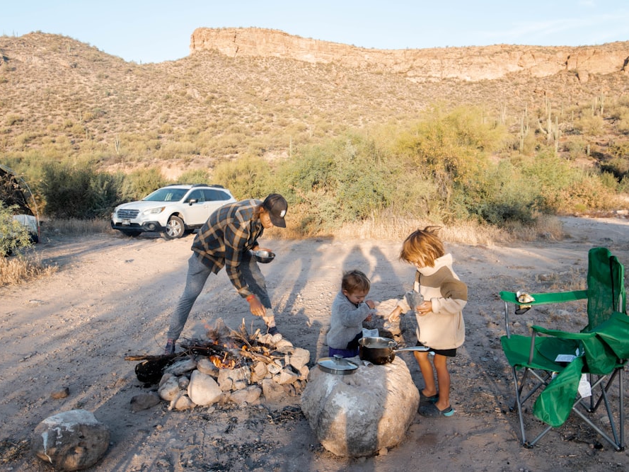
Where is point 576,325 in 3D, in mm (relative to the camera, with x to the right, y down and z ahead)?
(3082, 1058, 5654)

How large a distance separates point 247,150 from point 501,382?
27.9 meters

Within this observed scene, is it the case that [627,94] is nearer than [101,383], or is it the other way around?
[101,383]

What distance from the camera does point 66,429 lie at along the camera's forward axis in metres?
3.17

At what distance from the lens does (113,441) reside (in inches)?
137

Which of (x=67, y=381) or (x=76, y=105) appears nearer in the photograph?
(x=67, y=381)

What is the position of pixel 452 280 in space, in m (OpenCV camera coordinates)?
(1.02, 0.33, 3.54)

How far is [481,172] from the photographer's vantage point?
49.7 feet

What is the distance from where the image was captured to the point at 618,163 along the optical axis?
2741 cm

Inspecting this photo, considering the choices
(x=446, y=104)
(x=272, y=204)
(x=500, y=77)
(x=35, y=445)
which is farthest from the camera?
(x=500, y=77)

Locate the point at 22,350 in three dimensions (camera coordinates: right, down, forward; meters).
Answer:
(-3.19, 1.26, 5.22)

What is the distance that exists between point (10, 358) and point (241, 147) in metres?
28.1

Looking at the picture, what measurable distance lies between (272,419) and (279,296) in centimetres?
387

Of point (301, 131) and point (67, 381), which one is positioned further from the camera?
point (301, 131)

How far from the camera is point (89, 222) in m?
15.6

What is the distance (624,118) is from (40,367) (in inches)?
1695

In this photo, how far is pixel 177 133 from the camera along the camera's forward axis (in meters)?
35.2

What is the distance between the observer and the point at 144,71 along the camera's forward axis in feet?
146

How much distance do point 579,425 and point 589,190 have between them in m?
21.9

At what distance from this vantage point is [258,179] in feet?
67.2

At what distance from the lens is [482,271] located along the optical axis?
9.17 m

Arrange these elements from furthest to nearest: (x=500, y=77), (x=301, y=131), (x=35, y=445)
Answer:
(x=500, y=77) → (x=301, y=131) → (x=35, y=445)

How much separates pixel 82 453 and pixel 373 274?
657 cm
